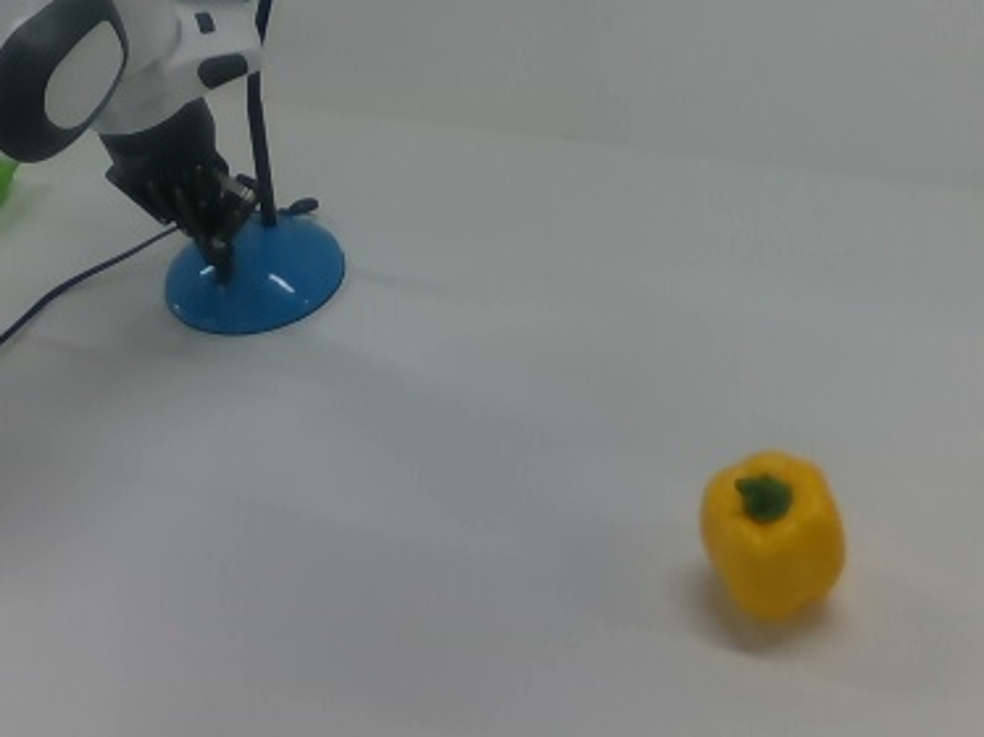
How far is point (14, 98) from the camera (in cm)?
88.8
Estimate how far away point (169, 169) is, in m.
1.060
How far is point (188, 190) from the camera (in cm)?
109.6
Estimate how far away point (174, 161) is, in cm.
105.7
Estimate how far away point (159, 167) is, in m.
1.056
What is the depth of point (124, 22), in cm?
96.5
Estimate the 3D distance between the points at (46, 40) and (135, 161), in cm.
17.5
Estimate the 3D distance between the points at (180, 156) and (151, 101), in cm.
5.9
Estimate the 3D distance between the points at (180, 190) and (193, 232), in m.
0.064
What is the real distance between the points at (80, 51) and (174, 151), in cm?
15.6
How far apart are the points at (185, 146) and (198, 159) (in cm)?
1.8
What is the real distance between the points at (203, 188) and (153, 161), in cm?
5.1
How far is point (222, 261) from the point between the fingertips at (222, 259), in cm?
1.3
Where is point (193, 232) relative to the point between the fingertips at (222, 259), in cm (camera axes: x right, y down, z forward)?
-1.7, -2.1, -3.6
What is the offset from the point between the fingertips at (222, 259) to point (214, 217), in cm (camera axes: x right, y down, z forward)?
-0.2, -3.2, -4.0
